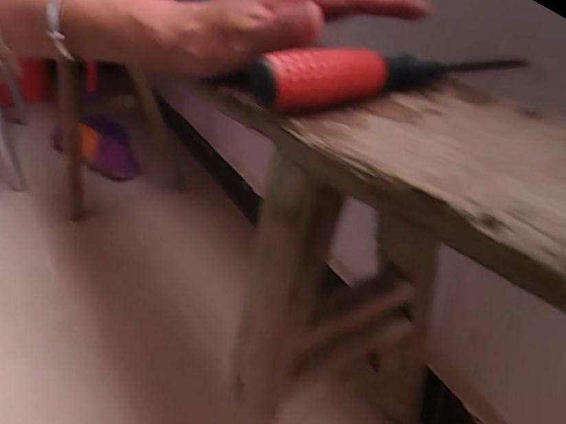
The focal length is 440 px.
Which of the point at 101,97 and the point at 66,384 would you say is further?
the point at 101,97

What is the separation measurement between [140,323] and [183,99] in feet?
1.680

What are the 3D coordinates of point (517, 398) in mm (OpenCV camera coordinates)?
(263, 210, 490)

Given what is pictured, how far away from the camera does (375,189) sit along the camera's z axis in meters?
0.177

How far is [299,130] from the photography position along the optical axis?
8.25 inches

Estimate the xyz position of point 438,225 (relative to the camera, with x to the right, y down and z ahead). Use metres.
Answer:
(0.056, 0.005, 0.158)

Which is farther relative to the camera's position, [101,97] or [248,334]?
[101,97]

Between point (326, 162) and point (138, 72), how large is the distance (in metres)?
0.773

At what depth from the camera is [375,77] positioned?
0.225 metres

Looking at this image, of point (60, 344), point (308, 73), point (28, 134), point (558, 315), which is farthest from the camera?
point (28, 134)

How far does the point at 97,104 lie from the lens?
107.8 cm

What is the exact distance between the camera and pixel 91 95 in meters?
1.069

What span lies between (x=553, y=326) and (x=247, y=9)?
41.6 cm

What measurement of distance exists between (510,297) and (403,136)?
0.928ft

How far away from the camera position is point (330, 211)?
0.760 ft

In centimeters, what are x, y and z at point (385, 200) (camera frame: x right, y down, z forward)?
(4.1, -0.5, 17.6)

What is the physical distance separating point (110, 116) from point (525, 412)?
1028 millimetres

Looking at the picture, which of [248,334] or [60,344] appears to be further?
[60,344]

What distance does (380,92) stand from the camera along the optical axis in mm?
238

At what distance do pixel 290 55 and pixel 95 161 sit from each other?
1.045 meters

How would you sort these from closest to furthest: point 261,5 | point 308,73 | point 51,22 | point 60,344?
point 308,73 → point 261,5 → point 51,22 → point 60,344

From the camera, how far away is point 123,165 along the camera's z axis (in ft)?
3.671

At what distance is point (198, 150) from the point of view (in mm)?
1060
